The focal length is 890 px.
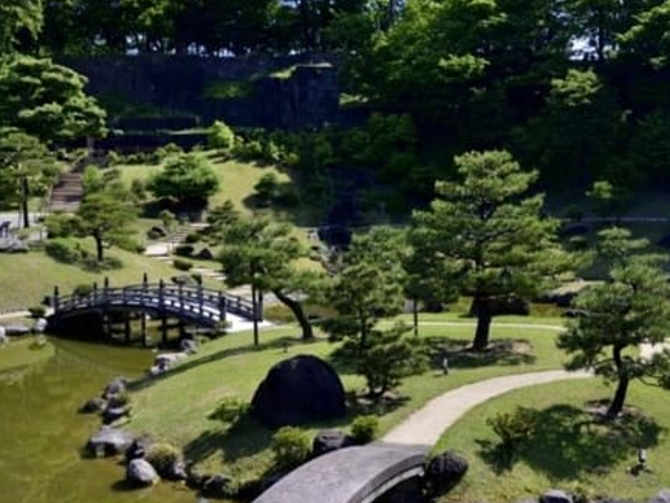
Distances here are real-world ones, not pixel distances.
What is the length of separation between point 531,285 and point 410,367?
4.52 meters

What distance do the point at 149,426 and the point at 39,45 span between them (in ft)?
175

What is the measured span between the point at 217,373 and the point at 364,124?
124ft

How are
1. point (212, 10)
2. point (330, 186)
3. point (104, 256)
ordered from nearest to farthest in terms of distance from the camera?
point (104, 256) < point (330, 186) < point (212, 10)

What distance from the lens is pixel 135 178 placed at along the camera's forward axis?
5024 cm

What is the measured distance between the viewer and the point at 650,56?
169ft

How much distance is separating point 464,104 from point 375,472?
139 ft

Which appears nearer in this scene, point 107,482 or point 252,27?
point 107,482

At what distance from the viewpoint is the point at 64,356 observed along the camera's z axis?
31.6 m

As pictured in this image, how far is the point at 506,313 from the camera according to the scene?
3326cm

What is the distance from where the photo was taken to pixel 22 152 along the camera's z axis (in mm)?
41842

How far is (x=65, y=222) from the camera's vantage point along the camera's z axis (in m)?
40.4

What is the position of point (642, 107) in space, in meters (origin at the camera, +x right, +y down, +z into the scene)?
(18.63, -8.74, 53.52)

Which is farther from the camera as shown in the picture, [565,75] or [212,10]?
[212,10]

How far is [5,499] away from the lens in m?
18.6

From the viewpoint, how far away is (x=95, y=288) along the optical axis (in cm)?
3497

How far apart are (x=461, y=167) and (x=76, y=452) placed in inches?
474

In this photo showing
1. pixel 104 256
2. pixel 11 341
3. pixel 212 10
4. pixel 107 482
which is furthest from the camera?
pixel 212 10

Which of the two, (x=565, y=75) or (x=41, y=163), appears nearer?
(x=41, y=163)

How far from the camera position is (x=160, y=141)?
5807cm

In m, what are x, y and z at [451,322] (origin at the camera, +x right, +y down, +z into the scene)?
(3.74, 2.25, 28.96)

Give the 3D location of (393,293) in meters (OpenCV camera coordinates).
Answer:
(1.40, 0.97, 21.42)

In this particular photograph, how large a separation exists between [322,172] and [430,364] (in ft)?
105
